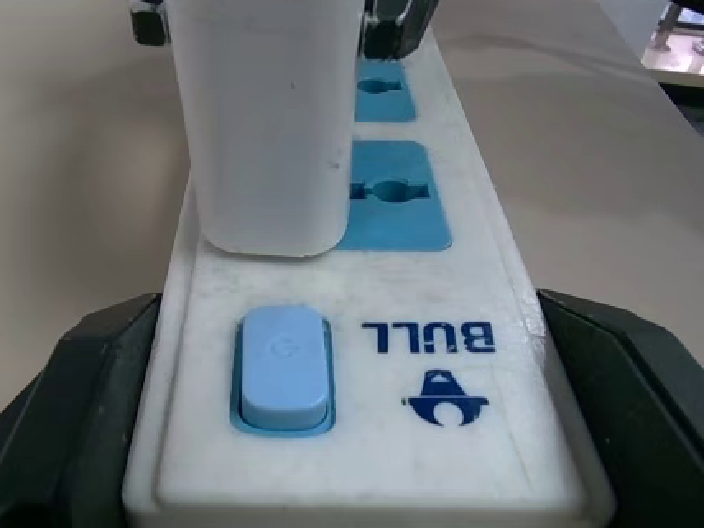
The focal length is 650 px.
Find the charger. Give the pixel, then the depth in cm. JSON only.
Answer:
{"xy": [265, 55], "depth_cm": 7.4}

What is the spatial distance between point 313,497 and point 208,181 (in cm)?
4.5

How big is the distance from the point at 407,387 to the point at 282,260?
0.029 meters

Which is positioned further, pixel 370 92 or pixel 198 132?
pixel 370 92

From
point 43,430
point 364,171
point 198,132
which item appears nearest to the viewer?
point 43,430

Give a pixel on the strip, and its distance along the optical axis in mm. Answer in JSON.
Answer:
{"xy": [448, 413], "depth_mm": 83}

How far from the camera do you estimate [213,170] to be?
3.50 inches

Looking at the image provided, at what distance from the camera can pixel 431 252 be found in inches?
4.14

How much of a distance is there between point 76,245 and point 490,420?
104 millimetres

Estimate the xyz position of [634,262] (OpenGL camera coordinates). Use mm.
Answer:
(69, 0, -167)

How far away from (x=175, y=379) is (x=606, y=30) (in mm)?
266

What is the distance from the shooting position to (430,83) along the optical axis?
0.510 ft

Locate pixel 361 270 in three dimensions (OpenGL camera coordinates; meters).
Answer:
(0.001, -0.001, -0.101)

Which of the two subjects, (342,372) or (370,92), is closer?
(342,372)

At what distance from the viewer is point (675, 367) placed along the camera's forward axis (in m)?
0.077

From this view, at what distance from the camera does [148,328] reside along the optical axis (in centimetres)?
9.1

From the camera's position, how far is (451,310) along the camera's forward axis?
0.096m

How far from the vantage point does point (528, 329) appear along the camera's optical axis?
0.310ft

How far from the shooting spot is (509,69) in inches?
9.53
